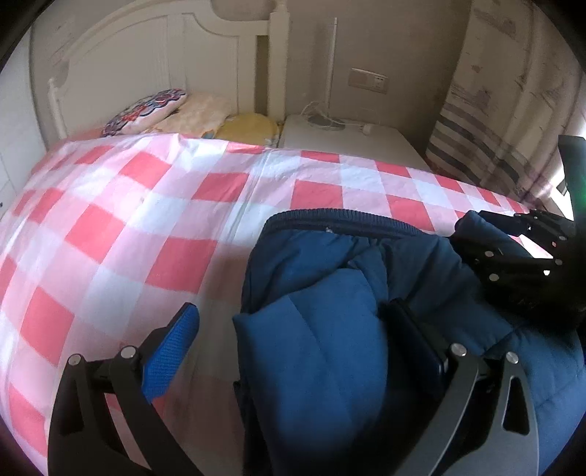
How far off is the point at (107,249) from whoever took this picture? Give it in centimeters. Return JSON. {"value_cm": 16.1}
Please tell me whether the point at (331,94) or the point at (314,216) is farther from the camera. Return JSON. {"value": "point at (331,94)"}
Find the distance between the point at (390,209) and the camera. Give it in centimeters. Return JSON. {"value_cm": 25.0}
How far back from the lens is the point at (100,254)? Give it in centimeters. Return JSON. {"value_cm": 15.4}
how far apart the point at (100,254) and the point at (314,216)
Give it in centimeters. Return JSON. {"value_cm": 19.6}
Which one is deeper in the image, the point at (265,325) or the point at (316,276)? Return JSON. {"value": "point at (316,276)"}
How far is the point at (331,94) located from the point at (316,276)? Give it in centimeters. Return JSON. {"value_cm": 94.0}
